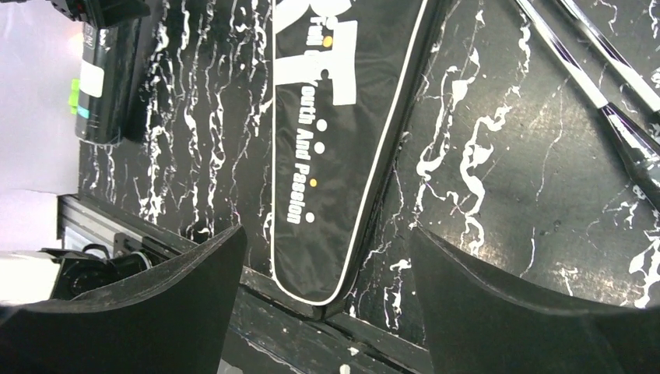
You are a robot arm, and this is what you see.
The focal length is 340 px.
Input: To bring the long black tube @ (638, 148) to the bag @ (351, 47), should the robot move it toward the left or the right side of the image?
Output: left
Input: From what you can see on screen, is the long black tube @ (638, 148) up or down from the bag @ (351, 47)?
Output: down
Input: Would 20 inches of travel straight ahead put the fingertips short of the bag @ (351, 47)? Reply YES or NO.
Output: NO
Input: Would a robot that picked up the bag @ (351, 47) and carried it to the long black tube @ (638, 148) need to move it farther from the camera or closer to the camera?
Output: closer
